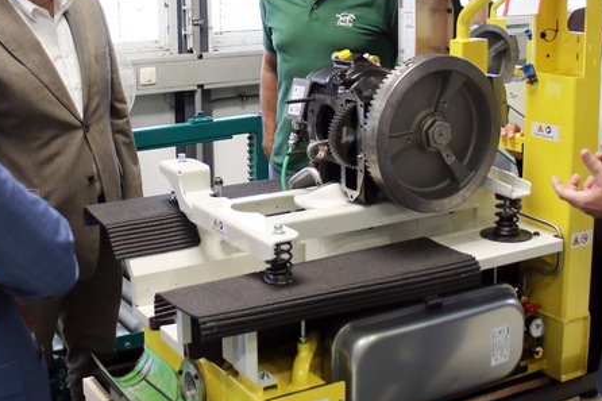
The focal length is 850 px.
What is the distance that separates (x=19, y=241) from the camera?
1.10m

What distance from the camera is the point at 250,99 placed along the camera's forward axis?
4.46 metres

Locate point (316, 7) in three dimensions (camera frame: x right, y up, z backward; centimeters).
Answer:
(5, 62, -268)

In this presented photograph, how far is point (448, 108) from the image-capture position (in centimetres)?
157

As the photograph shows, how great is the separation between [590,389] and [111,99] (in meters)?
1.44

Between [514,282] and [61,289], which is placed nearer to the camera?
[61,289]

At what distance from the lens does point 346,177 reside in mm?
1593

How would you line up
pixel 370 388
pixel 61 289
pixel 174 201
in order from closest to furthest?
pixel 61 289 → pixel 370 388 → pixel 174 201

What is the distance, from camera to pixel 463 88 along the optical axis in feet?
5.17

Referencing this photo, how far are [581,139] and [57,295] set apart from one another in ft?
3.55

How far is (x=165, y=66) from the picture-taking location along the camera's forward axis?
4027 millimetres

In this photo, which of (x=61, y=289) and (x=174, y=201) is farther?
(x=174, y=201)

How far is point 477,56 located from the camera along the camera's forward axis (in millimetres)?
1695

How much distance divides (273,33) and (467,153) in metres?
1.32

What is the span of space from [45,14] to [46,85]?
23 cm

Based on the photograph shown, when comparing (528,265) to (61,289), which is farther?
(528,265)

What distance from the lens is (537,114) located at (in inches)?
70.3

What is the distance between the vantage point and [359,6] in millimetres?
2654

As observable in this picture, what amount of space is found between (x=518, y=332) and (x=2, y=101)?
1335mm

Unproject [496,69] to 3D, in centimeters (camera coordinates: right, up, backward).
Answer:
(41, 28, -180)

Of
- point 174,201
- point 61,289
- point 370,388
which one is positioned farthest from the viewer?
point 174,201

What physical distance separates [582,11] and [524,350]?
29.6 inches

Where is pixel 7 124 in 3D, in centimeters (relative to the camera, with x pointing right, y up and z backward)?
(-75, 19, -211)
